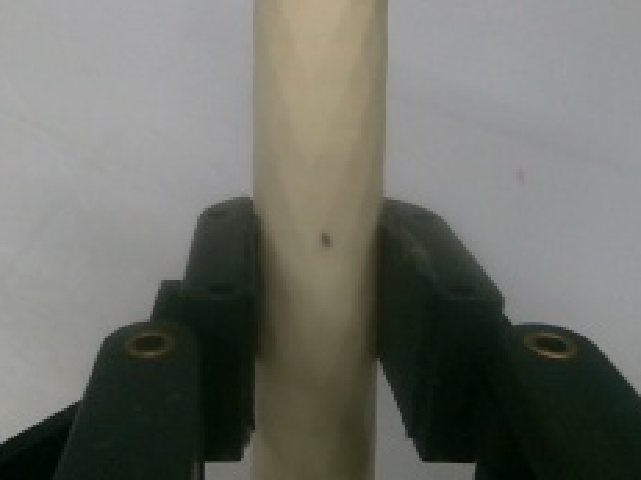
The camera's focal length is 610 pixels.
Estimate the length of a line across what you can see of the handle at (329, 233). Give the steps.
Physical size ≈ 1.8 cm
Endpoints: (262, 233), (375, 233)
Size in pixels = 375 - 262 = 113 px
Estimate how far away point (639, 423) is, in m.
0.06
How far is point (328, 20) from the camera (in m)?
0.09
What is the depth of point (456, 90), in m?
0.22
